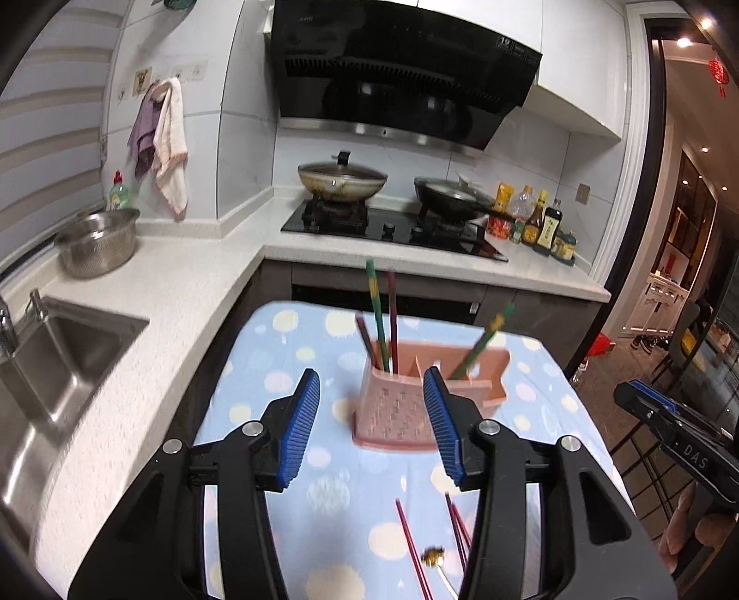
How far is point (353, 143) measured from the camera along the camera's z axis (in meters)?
1.11

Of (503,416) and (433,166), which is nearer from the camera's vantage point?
(503,416)

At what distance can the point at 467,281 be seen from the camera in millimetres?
825

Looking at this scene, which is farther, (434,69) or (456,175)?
(456,175)

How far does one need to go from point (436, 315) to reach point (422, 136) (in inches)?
29.58

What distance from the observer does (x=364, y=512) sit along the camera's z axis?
0.26m

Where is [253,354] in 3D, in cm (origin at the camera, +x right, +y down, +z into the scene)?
(-19.8, 9.4, 45.1)

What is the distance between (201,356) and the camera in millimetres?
388

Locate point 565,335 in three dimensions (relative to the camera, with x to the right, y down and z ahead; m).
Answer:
(0.825, 0.153, 0.988)

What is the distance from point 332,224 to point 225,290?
0.50 m

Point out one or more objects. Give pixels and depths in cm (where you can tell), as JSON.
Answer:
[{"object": "small gold-tipped utensil", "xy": [434, 556]}, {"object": "green chopstick", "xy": [377, 314], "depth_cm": 31.2}, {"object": "dotted blue cloth", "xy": [287, 351], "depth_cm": 47.4}, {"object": "pink utensil caddy", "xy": [393, 411], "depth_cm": 30.6}]

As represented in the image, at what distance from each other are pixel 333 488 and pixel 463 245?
86.4 centimetres

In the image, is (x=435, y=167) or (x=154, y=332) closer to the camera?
(x=154, y=332)

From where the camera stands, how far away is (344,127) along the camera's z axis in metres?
1.02

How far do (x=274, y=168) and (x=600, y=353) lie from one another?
1.99 meters

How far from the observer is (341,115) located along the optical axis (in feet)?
3.18

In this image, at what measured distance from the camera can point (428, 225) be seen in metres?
1.04

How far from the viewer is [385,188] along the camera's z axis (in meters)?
1.23
